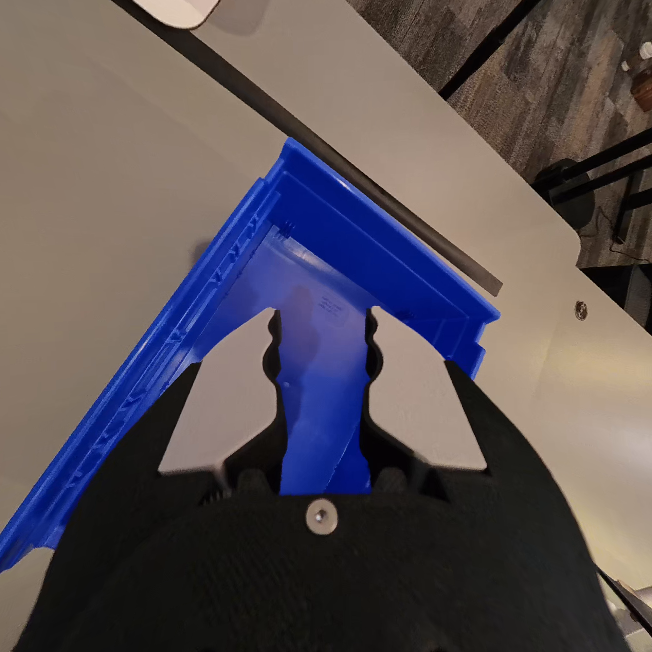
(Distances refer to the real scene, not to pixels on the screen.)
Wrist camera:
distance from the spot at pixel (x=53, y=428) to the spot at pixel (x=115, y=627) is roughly 25 centimetres
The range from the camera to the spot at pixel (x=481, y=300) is 22 centimetres.
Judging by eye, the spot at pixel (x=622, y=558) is 50 centimetres from the camera.
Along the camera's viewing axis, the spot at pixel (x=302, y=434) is 27 centimetres out.
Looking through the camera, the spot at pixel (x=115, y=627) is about 4 centimetres away.
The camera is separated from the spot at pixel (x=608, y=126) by 170 centimetres.
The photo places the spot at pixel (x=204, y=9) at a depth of 25 centimetres.
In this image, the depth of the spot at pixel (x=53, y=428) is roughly 21 centimetres.
